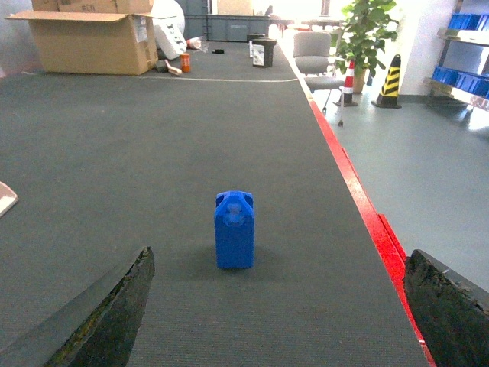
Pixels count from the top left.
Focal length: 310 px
Must the jaws be moved left so they line up with the red strip located at (391,251)? Yes or no?
No
How far in front of the tool tip does the red strip located at (391,251) sit along the approach axis, ignoring sideways offset, in millimetres?
242
